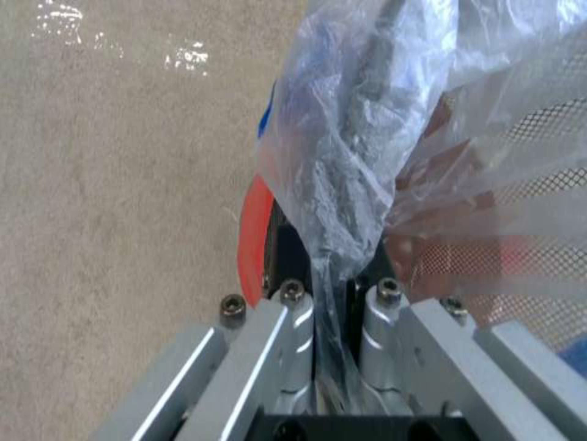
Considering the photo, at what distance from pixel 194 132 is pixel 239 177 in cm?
8.2

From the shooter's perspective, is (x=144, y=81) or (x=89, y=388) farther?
(x=144, y=81)

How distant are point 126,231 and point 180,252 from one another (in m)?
0.073

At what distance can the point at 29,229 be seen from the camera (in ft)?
1.244

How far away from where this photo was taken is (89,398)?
1.249ft

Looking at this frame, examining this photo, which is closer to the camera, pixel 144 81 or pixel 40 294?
pixel 40 294

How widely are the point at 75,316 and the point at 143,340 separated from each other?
0.088m

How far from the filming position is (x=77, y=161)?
399 millimetres

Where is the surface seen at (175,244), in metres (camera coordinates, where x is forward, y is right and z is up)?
(0.422, -0.167, -0.025)

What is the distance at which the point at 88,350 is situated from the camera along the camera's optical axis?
15.15 inches

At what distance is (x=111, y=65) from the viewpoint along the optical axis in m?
0.419

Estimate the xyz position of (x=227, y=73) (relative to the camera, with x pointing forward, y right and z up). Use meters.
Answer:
(0.459, -0.102, 0.170)

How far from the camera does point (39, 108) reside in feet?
1.287

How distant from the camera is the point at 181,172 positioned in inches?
17.00

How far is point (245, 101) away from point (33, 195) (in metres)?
0.297

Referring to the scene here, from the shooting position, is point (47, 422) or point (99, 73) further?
point (99, 73)

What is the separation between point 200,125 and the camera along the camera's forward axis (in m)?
0.444

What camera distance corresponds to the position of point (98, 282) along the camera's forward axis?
1.294ft

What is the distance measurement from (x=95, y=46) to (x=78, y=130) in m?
0.093

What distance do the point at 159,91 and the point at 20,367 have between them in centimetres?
31.9

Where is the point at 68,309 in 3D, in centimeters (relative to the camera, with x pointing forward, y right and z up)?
(38.3, -29.2, -8.6)
